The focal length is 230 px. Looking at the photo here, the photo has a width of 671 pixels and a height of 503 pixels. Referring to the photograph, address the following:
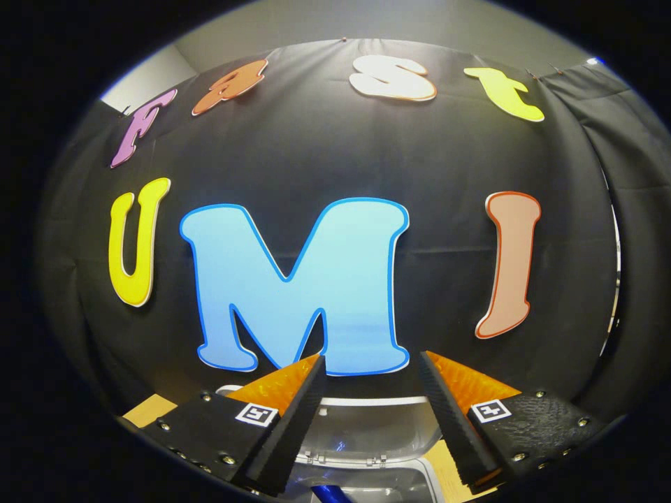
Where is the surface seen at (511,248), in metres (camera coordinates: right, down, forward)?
(0.294, -0.009, 0.292)

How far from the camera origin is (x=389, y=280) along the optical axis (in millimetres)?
293

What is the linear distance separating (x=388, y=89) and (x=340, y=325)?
1.611 ft

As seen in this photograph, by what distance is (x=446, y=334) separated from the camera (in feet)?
0.99

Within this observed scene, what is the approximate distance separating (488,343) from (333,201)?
0.39m

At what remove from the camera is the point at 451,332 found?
0.30 m

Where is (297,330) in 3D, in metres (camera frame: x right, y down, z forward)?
(-0.056, 0.122, 0.290)

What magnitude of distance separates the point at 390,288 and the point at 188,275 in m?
0.32

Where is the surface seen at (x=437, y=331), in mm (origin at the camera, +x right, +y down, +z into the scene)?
(155, 142, 300)

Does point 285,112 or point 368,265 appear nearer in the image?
point 368,265

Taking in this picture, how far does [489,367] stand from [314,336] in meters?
0.36

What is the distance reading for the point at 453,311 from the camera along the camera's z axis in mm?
299

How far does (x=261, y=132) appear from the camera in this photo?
32.9cm

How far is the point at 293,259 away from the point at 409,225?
169mm

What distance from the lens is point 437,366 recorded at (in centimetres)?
10.7

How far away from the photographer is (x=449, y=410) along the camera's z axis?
0.209ft

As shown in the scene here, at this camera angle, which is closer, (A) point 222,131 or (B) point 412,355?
(B) point 412,355

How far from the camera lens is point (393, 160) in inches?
12.18

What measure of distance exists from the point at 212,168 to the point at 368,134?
0.27 metres

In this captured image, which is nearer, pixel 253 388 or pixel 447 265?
pixel 253 388

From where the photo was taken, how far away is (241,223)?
0.987 feet
